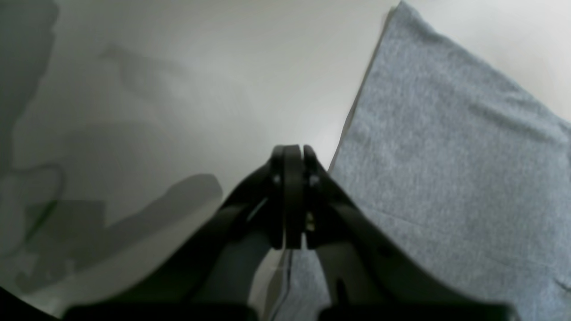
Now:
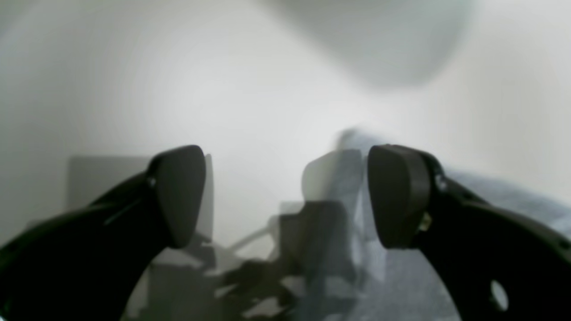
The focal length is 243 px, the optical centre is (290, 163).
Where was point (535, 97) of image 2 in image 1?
[505, 19]
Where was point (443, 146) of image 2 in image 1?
[455, 29]
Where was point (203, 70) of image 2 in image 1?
out of view
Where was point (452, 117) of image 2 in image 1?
[461, 16]
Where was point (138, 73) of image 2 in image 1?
out of view
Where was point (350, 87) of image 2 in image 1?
out of view
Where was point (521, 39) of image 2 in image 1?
out of view
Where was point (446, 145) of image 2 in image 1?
[457, 29]
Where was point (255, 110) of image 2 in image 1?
out of view
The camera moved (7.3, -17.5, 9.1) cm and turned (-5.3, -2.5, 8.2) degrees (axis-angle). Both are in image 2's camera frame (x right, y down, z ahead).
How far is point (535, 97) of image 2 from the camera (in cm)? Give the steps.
In image 1: (505, 19)
Lens distortion: small
Without the rotation = (505, 19) rotated by (5.3, 2.5, -8.2) degrees = (514, -54)
Disparity in y = -54 − 97 = -151 px
Pixels from centre = -54 − 163 = -217 px
Depth = (focal length × move down − pixels from centre × move ahead) / disparity = (243 × (-17.5) − (-217) × 9.1) / (-151) = (-4252.5 − (-1974.7)) / (-151) = -2277.8 / (-151) = 15.1 cm
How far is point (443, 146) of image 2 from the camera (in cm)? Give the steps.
In image 1: (455, 29)
Lens distortion: small
Without the rotation = (455, 29) rotated by (5.3, 2.5, -8.2) degrees = (458, -33)
Disparity in y = -33 − 146 = -179 px
Pixels from centre = -33 − 163 = -196 px
Depth = (focal length × move down − pixels from centre × move ahead) / disparity = (243 × (-17.5) − (-196) × 9.1) / (-179) = (-4252.5 − (-1783.6)) / (-179) = -2468.9 / (-179) = 13.8 cm
